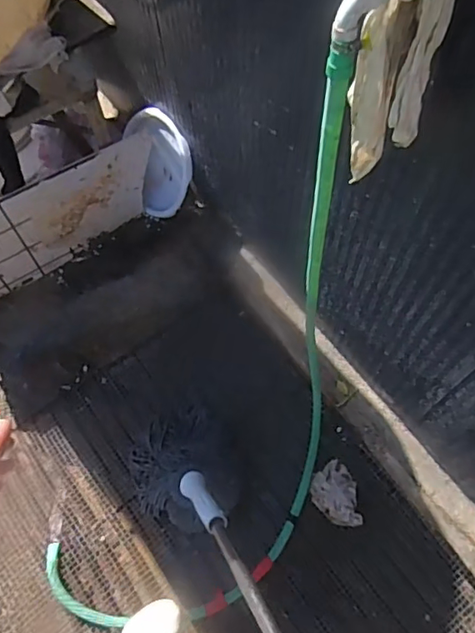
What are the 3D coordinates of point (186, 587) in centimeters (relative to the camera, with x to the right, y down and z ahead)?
(-11.4, 61.0, 129.4)

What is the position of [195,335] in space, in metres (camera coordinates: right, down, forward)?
(-0.118, 0.050, 1.556)

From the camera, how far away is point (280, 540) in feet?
4.330

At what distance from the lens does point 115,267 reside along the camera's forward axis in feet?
5.462

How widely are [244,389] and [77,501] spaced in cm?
48.9

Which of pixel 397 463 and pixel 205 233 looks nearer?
pixel 397 463

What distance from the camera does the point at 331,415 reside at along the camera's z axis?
1448mm

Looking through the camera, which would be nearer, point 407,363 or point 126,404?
point 407,363

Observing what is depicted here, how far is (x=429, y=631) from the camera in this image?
1.275 metres

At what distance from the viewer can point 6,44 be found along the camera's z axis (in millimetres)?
1188

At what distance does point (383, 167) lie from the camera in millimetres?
779

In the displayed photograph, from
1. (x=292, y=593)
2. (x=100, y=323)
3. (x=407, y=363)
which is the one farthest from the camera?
(x=100, y=323)

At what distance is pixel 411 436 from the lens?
1395 millimetres

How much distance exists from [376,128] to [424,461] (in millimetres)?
996

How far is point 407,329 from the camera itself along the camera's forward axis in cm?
104.6

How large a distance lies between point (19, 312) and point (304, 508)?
0.972 metres

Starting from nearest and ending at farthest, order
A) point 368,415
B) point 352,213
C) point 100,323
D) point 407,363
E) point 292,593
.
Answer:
point 352,213 < point 407,363 < point 292,593 < point 368,415 < point 100,323

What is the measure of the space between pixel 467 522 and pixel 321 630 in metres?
0.423

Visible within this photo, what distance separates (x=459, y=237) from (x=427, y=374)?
433 millimetres

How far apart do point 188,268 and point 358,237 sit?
759 millimetres

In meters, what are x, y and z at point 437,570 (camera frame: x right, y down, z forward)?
(0.472, 0.591, 1.315)

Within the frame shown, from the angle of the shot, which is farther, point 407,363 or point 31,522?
point 31,522

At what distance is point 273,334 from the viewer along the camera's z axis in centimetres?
153.6
